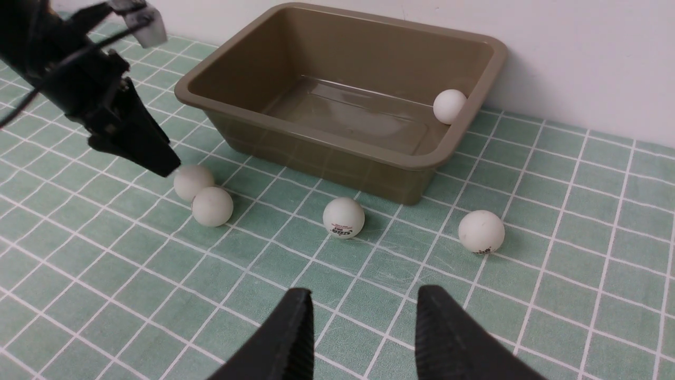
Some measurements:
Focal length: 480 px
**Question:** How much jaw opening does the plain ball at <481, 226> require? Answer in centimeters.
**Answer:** About 4.0 cm

